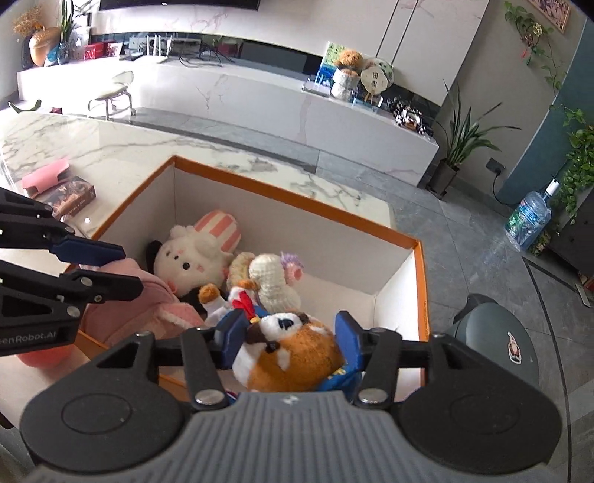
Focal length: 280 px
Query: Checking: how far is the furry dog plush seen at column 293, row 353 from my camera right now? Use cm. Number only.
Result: 12
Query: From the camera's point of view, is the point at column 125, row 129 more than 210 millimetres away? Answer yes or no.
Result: yes
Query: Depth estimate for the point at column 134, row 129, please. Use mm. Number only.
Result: 500
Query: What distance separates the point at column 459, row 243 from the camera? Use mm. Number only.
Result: 1278
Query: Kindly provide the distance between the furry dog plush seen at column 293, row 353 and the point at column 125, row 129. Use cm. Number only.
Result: 61
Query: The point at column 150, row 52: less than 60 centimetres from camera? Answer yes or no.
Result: no
